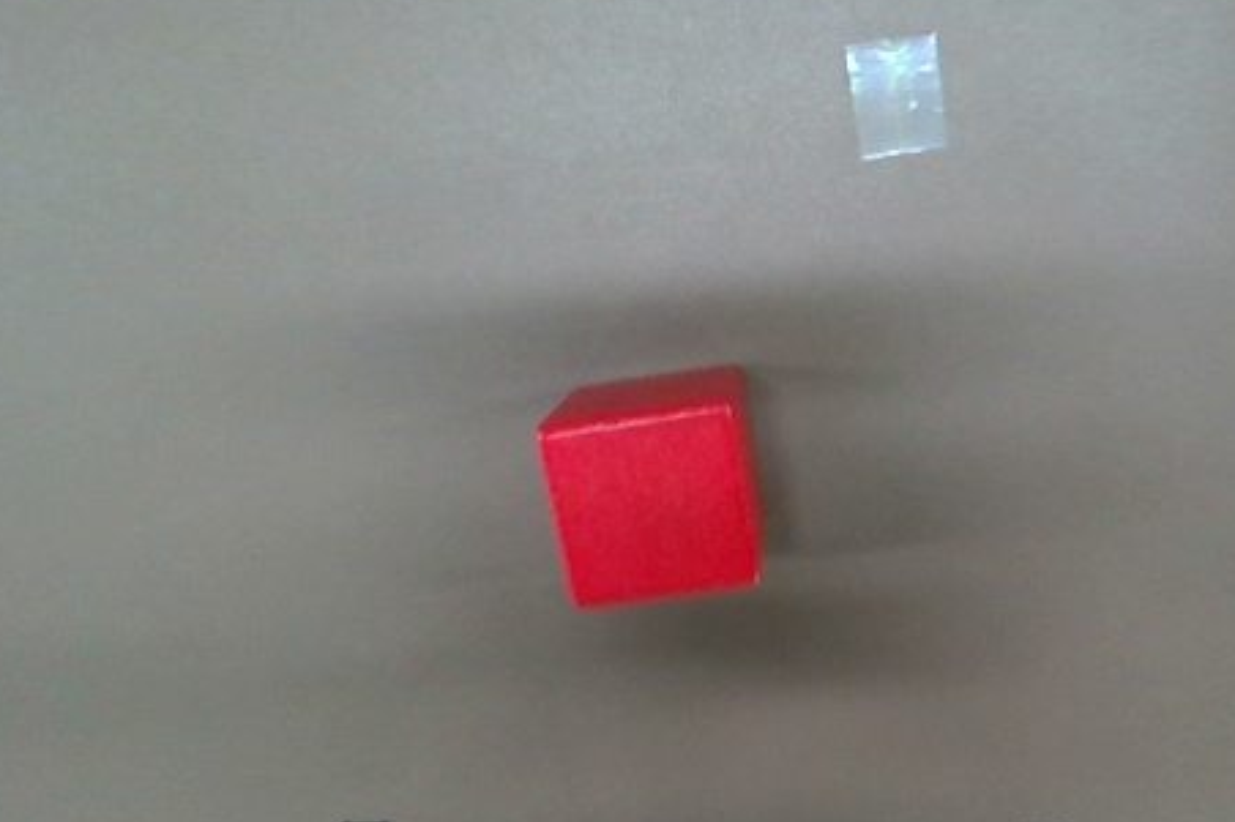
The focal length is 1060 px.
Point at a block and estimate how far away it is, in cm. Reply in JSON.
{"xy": [654, 487], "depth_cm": 26.7}
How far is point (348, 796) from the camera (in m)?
0.34
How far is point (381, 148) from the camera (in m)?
0.29
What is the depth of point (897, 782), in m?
0.34
